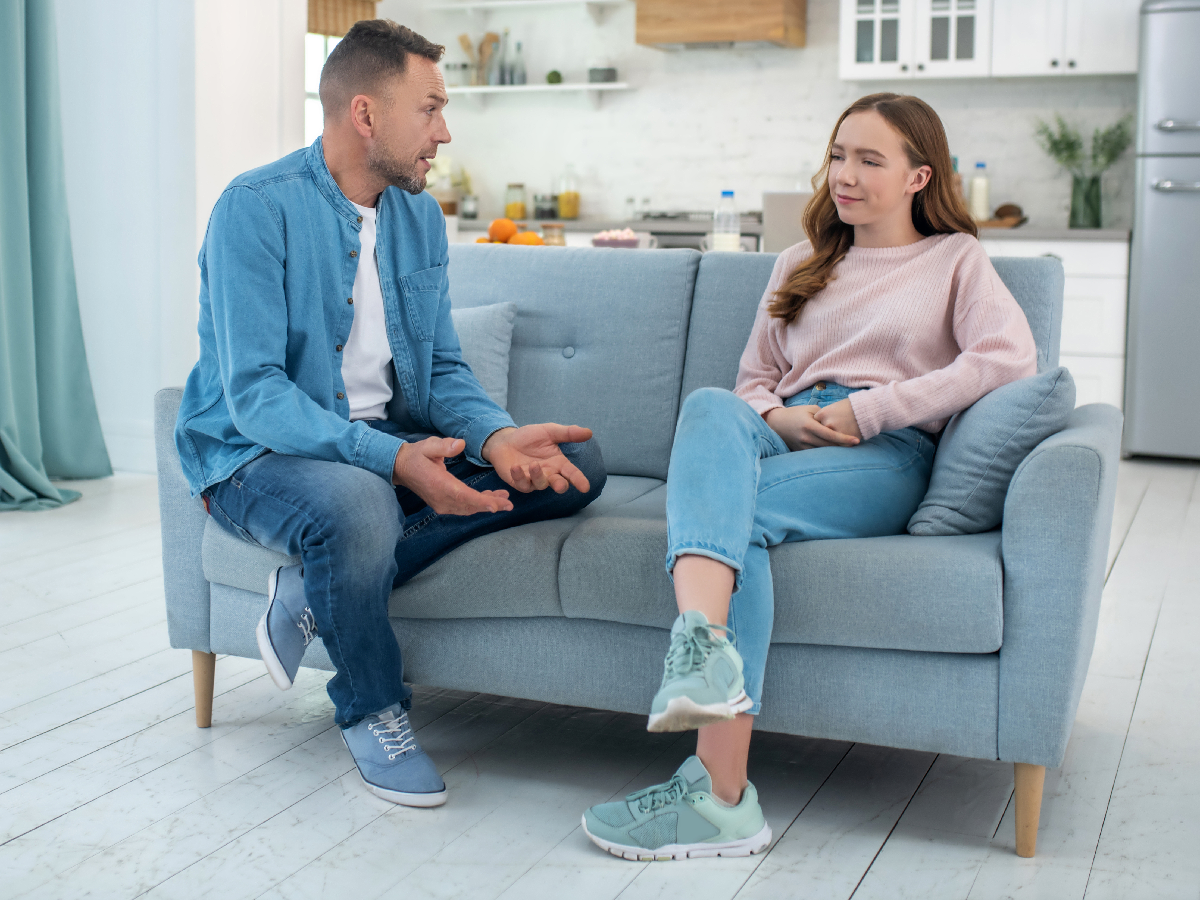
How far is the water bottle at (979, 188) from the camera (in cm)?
555.5
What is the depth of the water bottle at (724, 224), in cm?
374.2
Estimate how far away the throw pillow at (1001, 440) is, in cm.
198.0
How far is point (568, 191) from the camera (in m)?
6.477
